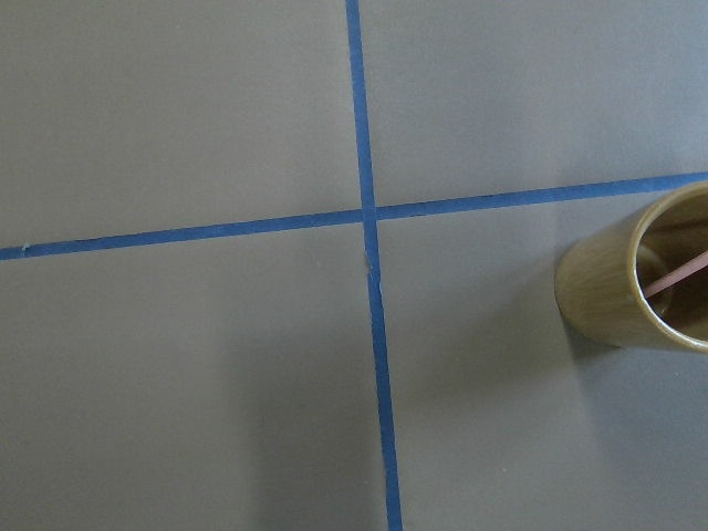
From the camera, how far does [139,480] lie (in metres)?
0.391

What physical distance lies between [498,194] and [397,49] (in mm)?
140

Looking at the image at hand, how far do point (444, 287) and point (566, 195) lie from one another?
0.370ft

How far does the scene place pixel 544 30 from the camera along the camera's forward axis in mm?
392

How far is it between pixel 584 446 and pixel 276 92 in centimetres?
35.2

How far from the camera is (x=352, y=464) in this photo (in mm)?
374

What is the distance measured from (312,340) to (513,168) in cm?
19.9

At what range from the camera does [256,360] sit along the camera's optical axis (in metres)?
0.390

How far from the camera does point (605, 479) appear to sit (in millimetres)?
354

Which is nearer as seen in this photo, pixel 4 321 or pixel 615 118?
pixel 615 118

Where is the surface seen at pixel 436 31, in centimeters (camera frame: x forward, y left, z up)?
(40.1, -6.4, 18.2)

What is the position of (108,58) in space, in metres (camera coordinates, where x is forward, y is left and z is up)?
(0.432, 0.208, 0.174)

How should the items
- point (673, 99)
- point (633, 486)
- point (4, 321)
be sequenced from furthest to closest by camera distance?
point (4, 321), point (673, 99), point (633, 486)

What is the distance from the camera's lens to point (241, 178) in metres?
0.407

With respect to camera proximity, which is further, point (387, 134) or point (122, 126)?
point (122, 126)

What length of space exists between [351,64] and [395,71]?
0.036 m

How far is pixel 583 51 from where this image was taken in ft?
1.268

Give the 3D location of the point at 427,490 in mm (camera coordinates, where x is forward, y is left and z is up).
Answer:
(366, -52, -163)

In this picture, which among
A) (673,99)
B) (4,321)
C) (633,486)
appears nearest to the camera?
(633,486)

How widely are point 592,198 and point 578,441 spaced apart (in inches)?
6.87

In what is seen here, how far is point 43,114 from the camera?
0.433 metres

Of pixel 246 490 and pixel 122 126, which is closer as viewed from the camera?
pixel 246 490

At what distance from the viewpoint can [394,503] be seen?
0.368 meters
